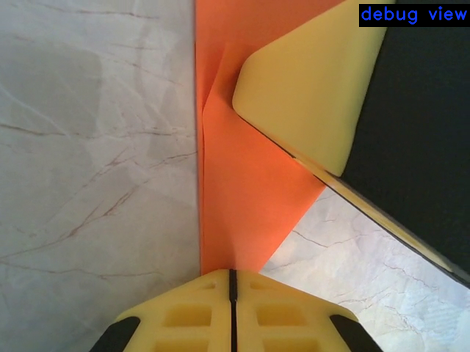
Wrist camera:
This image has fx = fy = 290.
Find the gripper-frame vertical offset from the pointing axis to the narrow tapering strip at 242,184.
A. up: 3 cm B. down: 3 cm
A. up: 3 cm

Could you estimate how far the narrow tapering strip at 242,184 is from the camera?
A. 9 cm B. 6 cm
A. 9 cm

